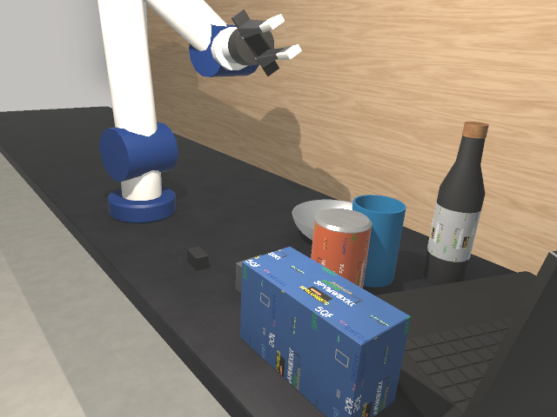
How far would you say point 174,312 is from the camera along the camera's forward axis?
1.768 feet

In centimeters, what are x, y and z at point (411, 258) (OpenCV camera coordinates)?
(21.6, 8.1, 70.9)

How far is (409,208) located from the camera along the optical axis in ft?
3.492

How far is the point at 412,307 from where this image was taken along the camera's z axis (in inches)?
21.91

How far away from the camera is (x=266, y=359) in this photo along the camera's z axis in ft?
1.522

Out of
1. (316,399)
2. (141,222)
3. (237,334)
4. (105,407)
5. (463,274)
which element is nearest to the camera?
(316,399)

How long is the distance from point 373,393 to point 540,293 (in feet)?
0.585

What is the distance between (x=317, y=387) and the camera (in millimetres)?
404

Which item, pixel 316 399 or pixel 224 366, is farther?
pixel 224 366

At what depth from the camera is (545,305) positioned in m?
0.283

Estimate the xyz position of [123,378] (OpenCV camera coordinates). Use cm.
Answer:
(-55.7, 61.0, 156.4)

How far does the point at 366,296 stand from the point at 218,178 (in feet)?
2.264

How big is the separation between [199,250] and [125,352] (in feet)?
4.091

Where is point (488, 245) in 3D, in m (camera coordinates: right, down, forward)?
(0.447, 0.079, 0.929)

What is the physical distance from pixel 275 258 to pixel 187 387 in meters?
1.252

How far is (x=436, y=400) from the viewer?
412 millimetres

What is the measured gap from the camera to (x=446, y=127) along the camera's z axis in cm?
94.9

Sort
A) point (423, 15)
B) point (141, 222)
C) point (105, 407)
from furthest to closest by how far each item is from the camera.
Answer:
point (105, 407), point (423, 15), point (141, 222)

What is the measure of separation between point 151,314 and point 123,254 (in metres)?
0.157

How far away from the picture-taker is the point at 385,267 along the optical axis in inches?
24.04

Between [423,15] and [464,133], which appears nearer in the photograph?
[464,133]

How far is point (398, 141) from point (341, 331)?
77.4 centimetres

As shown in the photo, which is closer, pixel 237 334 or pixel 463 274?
pixel 237 334
